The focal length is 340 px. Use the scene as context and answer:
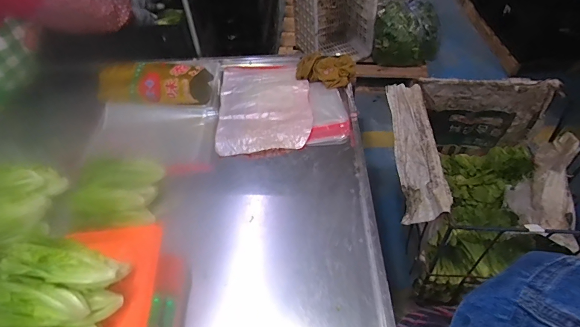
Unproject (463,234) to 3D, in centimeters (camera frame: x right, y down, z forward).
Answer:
(63.3, 25.8, 119.7)

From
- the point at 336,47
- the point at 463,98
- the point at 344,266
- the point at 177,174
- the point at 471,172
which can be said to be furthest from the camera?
the point at 336,47

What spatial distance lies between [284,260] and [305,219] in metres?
0.115

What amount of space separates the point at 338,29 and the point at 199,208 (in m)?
1.759

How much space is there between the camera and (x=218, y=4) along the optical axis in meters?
1.751

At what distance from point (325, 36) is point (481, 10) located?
1.039m

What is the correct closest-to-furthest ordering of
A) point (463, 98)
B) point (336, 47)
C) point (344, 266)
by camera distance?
1. point (344, 266)
2. point (463, 98)
3. point (336, 47)

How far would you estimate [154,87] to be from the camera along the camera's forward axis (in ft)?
3.349

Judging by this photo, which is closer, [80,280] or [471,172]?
[80,280]

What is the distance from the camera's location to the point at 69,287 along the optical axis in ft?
1.850

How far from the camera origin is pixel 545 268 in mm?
212

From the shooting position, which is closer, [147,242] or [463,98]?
[147,242]

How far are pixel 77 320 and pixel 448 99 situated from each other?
130.8cm

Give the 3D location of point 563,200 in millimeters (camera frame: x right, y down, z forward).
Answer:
(881, 119, 1034)

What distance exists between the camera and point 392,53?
194.0 cm

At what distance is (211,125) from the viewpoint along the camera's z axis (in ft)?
3.336

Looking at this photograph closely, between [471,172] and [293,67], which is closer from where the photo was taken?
[293,67]

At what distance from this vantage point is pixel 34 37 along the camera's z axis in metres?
1.027

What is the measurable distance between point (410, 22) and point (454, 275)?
4.440 ft

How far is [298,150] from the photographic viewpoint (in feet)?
3.153

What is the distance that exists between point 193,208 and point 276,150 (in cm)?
27.3

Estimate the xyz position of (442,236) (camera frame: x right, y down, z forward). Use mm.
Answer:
(561, 268, 1204)

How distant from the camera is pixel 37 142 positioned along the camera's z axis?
114.7cm
